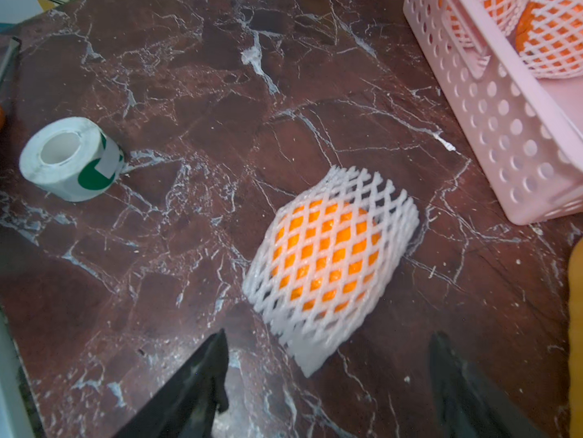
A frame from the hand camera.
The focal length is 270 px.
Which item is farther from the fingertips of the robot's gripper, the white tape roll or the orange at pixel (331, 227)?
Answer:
the white tape roll
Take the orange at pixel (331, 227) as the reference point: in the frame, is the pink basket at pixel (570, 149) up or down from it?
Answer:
up
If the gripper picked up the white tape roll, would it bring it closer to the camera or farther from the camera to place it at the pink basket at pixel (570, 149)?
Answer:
closer
